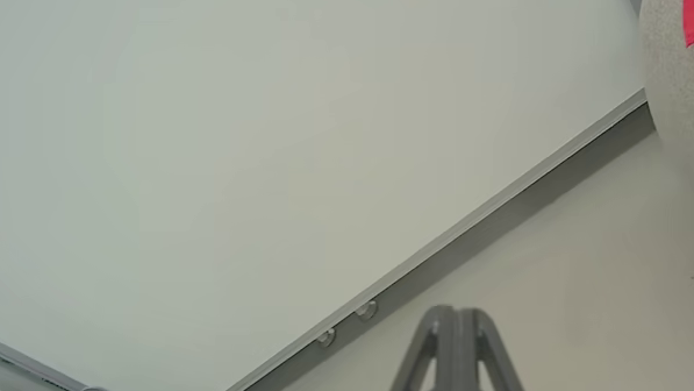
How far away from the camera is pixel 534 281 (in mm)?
718

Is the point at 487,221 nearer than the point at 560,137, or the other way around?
the point at 560,137

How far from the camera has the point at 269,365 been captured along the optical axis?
922 millimetres

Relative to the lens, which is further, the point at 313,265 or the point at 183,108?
the point at 313,265

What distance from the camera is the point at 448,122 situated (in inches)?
28.31

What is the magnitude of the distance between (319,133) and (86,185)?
29.3cm

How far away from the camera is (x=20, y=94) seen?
69.9cm

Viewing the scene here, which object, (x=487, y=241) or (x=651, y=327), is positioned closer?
(x=651, y=327)

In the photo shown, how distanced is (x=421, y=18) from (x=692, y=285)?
41.5 cm

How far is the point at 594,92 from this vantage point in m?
0.700

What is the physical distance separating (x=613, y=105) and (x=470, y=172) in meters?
0.201

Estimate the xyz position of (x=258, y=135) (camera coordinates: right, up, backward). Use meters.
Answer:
(-0.103, 0.069, -0.727)

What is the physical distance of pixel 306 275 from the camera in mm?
833

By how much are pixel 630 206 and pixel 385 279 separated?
358 mm

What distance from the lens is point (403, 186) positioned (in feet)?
2.508

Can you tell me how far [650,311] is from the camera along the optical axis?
56.2 cm

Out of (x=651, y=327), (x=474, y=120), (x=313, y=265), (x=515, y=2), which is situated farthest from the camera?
(x=313, y=265)

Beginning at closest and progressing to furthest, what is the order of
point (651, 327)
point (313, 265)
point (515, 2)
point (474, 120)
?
1. point (651, 327)
2. point (515, 2)
3. point (474, 120)
4. point (313, 265)

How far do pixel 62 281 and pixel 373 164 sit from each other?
1.493ft

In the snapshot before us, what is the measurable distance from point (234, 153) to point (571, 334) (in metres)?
0.460

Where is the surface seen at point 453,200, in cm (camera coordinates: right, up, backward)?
(14.6, -0.7, -77.4)

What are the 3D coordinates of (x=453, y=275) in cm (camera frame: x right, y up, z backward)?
(16.2, -12.0, -84.6)

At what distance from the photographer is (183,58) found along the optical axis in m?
0.683
